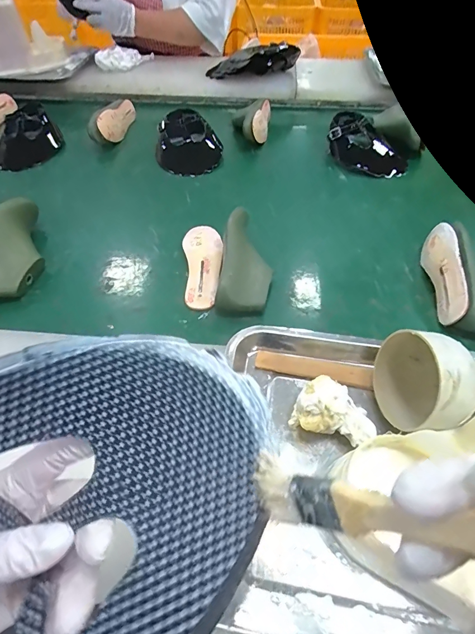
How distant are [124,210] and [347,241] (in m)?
0.420

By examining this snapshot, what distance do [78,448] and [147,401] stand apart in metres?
0.043

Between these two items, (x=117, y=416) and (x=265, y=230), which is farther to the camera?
(x=265, y=230)

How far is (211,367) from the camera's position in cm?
19.8

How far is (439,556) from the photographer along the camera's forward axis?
4.84 inches

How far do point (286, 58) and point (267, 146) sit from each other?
0.283 m

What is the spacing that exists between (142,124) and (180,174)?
0.264 meters

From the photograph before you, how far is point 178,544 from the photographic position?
174 millimetres

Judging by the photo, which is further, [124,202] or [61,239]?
[124,202]

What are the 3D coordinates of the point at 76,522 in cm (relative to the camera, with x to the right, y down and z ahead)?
(-8.1, 10.4, 18.1)

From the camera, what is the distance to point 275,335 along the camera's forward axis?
0.409 metres

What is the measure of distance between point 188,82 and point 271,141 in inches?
10.81

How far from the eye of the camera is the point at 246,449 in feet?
0.632

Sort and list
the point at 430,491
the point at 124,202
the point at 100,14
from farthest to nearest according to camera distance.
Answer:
the point at 100,14, the point at 124,202, the point at 430,491

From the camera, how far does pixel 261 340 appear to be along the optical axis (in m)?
0.407

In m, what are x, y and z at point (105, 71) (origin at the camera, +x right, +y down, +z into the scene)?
(-0.355, -0.659, 0.967)

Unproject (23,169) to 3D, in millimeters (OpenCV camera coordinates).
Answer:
(-474, -327, 795)

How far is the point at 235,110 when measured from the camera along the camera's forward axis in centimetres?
95.4

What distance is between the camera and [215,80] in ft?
2.972

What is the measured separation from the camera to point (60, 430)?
18.3 centimetres

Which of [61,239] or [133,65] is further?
[133,65]

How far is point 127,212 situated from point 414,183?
56.8cm

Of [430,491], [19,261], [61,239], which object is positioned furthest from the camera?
[61,239]
